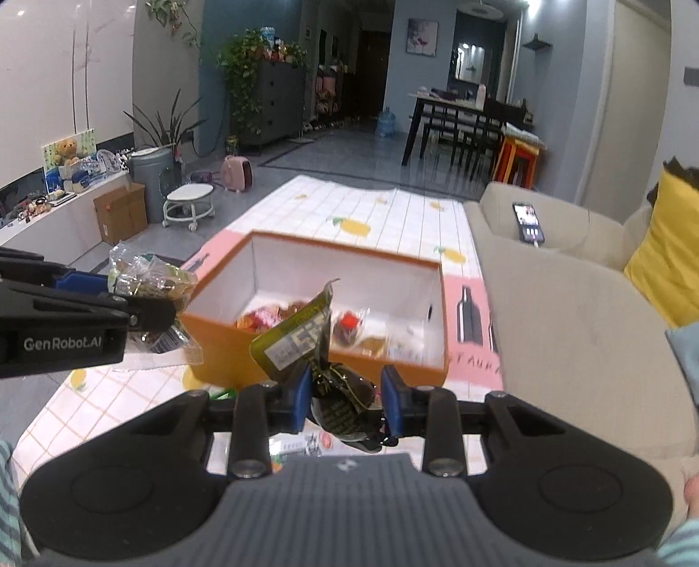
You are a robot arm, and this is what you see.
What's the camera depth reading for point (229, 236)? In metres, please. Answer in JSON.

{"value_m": 0.7}

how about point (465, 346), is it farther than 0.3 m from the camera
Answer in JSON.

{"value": true}

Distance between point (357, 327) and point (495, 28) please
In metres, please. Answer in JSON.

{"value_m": 5.5}

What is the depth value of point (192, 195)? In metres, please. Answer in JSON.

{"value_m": 1.6}

